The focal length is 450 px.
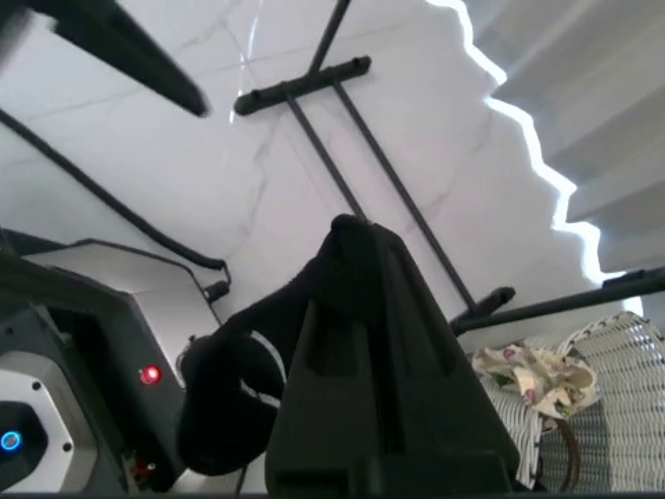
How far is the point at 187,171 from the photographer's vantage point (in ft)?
3.260

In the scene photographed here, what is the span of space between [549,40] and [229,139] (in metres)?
0.900

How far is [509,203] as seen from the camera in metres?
1.282

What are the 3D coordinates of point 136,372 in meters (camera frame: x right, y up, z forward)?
(-0.277, -0.173, 0.627)

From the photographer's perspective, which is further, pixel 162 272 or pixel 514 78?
pixel 514 78

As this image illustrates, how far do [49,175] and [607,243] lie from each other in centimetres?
143.6

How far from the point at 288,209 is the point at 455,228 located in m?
0.452

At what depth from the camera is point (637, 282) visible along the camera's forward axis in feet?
2.177

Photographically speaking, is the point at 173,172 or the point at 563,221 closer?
the point at 173,172

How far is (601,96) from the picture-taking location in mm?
1178

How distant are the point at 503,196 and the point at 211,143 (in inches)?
31.81

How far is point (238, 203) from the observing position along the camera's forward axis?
101.7 centimetres

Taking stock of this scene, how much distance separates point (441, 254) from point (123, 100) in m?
0.828

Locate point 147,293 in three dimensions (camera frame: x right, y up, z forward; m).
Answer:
(-0.274, -0.065, 0.658)

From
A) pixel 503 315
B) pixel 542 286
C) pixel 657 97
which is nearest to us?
pixel 503 315

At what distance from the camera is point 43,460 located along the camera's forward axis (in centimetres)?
38.1

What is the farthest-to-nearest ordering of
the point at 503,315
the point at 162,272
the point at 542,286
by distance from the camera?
the point at 542,286
the point at 503,315
the point at 162,272

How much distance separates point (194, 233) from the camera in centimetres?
96.5

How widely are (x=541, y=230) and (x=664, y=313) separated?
1.381 feet

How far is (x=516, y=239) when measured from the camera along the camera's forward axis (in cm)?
125.6

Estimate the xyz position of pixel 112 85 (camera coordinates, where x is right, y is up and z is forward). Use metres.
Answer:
(-0.485, 0.362, 0.978)

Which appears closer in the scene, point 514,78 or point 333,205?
point 333,205

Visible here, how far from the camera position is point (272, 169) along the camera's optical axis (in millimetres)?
1066
